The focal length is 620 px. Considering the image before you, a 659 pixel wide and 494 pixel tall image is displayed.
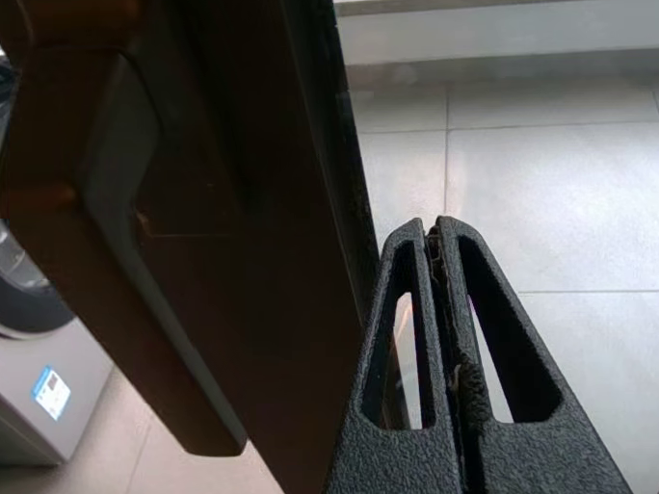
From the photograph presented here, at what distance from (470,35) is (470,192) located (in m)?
0.56

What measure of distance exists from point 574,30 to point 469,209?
27.07 inches

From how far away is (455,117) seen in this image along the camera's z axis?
69.97 inches

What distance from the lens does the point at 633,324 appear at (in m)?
1.27

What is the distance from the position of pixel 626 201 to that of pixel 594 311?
0.34 metres

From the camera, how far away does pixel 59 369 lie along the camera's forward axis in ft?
3.84

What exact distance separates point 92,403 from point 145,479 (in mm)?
196

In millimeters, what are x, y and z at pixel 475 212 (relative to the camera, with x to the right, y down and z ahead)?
(376, -88, 1559)

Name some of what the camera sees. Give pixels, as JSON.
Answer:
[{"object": "stile", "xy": [246, 104]}, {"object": "handle", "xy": [81, 228]}]

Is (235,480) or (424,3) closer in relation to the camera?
(235,480)

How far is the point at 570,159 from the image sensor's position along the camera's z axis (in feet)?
5.26

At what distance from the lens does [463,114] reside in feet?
5.84

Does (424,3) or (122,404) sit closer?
(122,404)

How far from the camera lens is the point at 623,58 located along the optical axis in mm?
1801

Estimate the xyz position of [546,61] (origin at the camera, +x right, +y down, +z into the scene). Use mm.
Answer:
(668, -569, 1850)

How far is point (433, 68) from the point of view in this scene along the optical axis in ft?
6.30

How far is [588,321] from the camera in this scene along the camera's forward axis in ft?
4.27

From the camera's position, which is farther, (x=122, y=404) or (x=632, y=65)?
(x=632, y=65)
